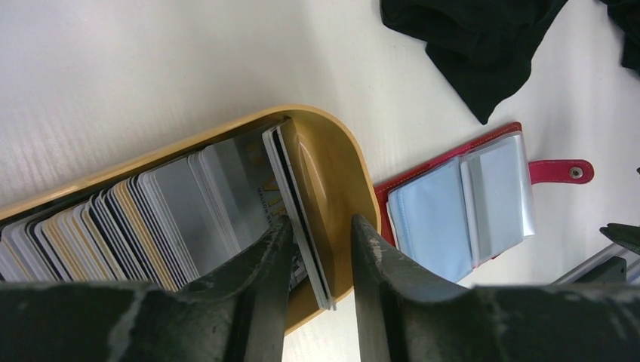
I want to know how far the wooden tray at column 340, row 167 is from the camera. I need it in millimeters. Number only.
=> 174
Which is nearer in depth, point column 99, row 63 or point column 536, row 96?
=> point column 99, row 63
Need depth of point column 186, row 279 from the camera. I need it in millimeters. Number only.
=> 131
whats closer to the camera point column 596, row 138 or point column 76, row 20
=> point column 76, row 20
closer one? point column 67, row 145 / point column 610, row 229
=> point column 67, row 145
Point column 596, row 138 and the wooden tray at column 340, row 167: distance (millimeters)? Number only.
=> 316
